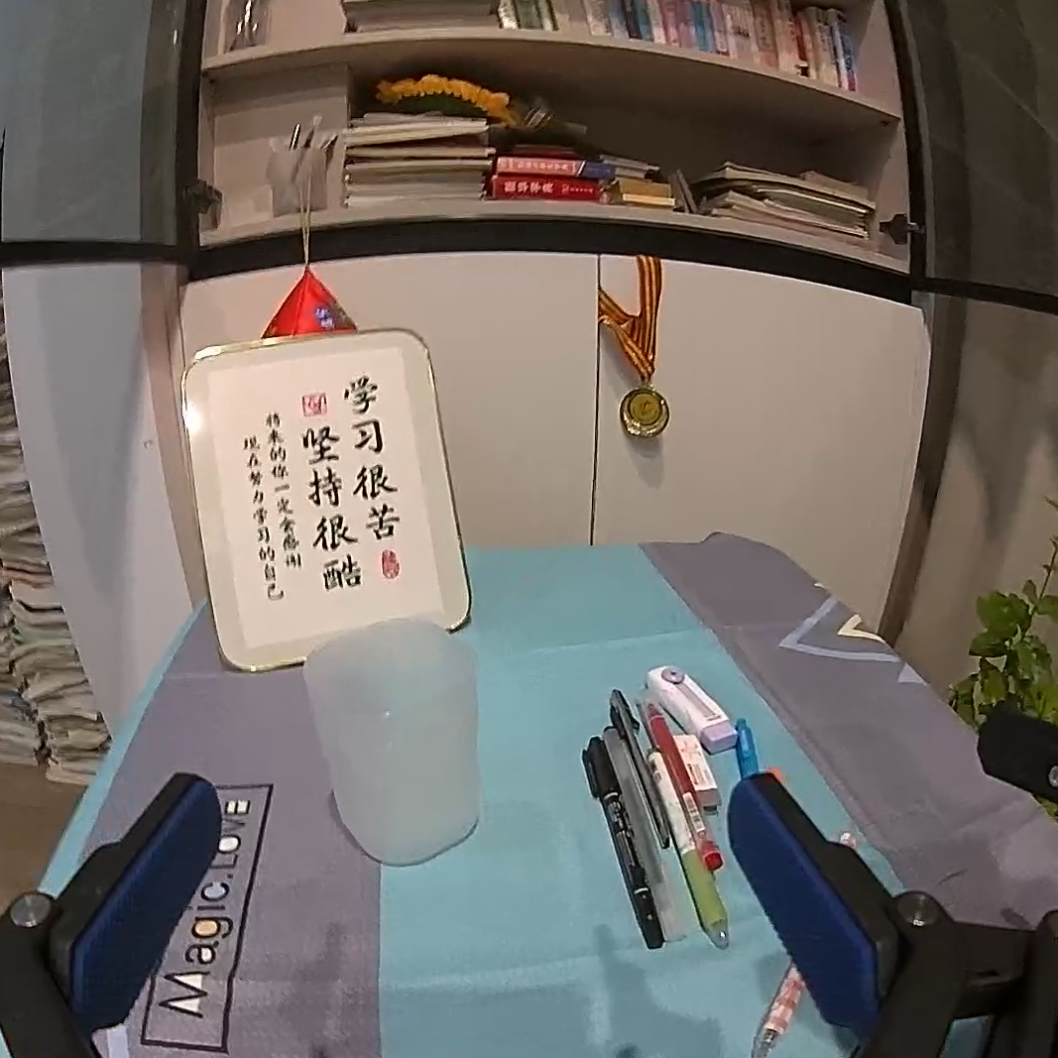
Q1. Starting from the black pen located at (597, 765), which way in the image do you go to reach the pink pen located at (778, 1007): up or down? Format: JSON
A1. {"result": "down"}

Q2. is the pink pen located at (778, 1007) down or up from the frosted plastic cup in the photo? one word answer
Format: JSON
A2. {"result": "down"}

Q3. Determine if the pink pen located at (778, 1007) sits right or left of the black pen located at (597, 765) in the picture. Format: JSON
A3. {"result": "right"}

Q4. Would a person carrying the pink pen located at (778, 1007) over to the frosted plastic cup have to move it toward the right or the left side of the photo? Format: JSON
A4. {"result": "left"}

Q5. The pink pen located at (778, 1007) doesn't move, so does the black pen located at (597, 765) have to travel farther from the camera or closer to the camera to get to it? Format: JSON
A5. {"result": "closer"}

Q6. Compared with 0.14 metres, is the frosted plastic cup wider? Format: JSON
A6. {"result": false}

